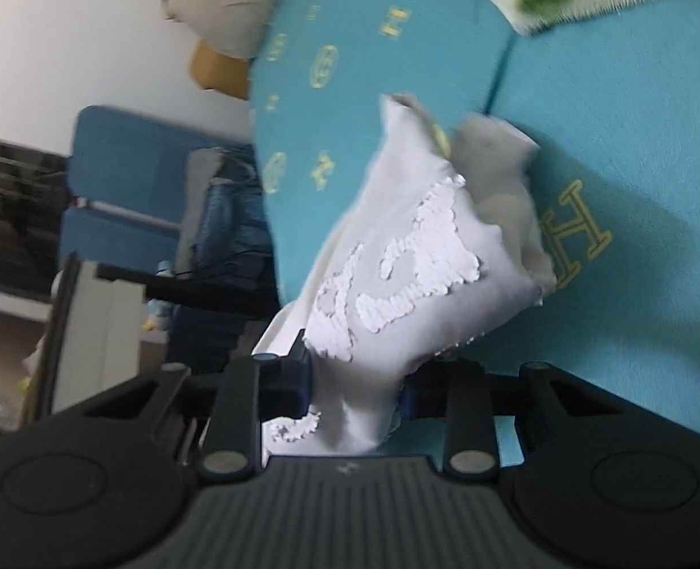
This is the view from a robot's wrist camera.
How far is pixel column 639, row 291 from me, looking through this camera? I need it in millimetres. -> Somewhere near 172 mm.
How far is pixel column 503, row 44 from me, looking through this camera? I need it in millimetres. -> Somewhere near 266 mm.
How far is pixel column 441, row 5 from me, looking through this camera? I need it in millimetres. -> Somewhere near 343 mm.
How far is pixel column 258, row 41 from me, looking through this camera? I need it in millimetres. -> Somewhere near 980 mm.
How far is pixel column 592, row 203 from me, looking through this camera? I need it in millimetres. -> Somewhere near 200 mm.
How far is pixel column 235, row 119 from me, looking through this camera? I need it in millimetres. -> Somewhere near 1329 mm.
